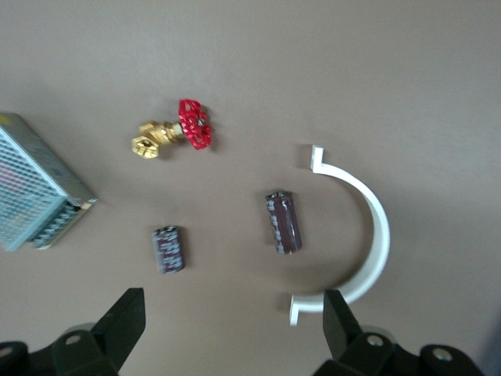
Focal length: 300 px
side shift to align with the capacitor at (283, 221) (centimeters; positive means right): +4.3
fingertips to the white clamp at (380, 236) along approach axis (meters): 0.157
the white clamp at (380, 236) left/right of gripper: right
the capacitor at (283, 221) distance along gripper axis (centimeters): 16.0
